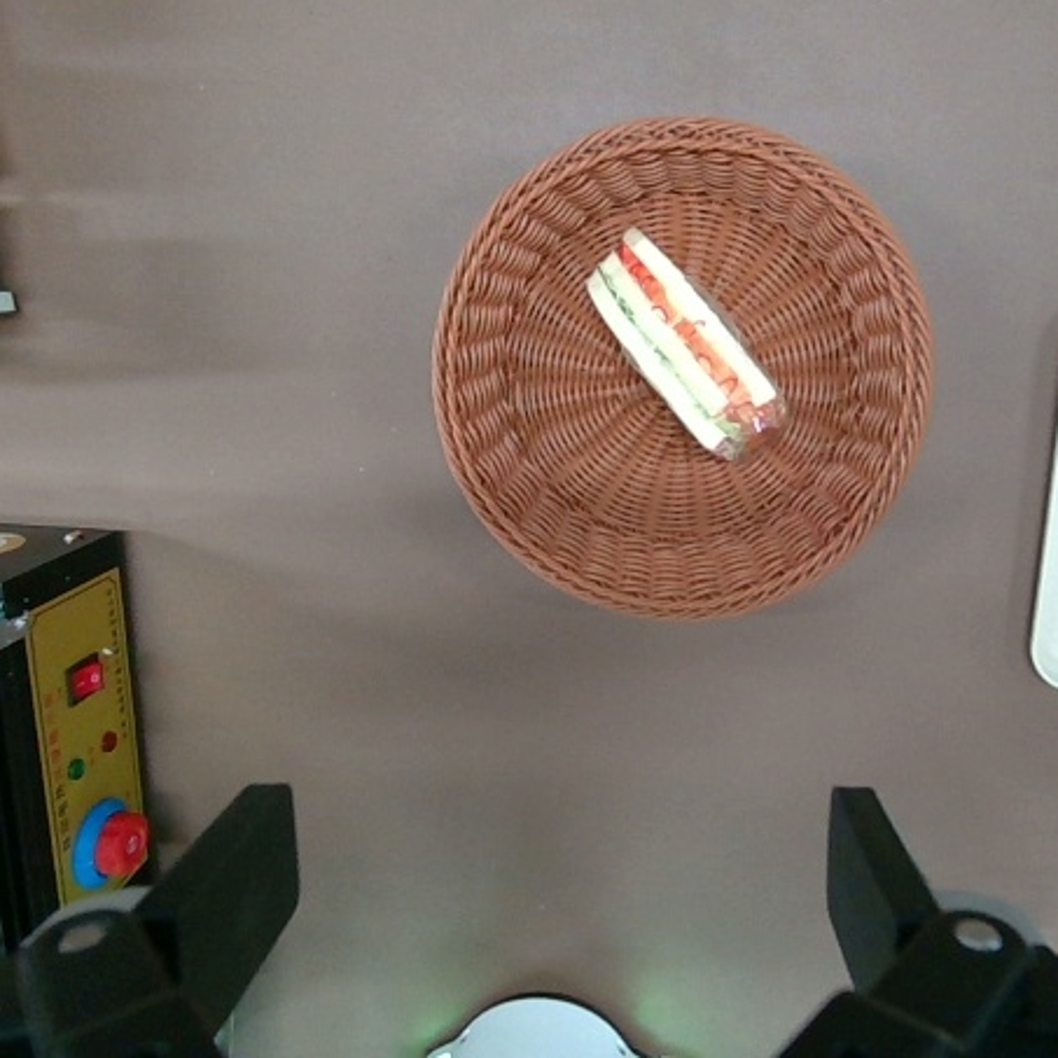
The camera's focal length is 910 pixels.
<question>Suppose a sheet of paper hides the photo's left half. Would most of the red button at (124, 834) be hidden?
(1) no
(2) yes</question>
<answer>(2) yes</answer>
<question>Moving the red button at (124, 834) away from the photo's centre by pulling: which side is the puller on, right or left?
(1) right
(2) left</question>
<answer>(2) left</answer>
